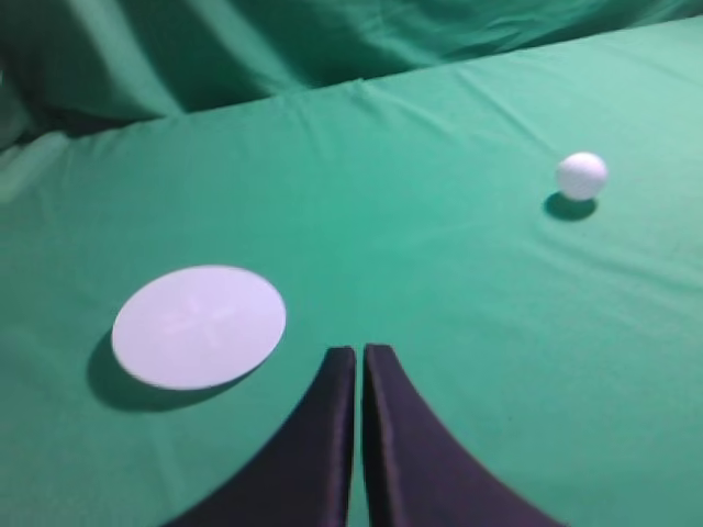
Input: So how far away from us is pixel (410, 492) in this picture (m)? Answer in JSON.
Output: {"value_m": 0.067}
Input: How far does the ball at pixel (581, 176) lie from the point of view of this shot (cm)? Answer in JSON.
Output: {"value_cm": 45.2}
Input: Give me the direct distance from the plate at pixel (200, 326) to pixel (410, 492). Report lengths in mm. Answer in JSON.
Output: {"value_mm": 342}
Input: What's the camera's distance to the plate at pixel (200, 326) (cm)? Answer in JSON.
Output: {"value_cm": 38.7}
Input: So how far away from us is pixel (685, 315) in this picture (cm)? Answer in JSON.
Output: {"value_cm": 36.3}
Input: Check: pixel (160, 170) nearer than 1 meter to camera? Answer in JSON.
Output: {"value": true}
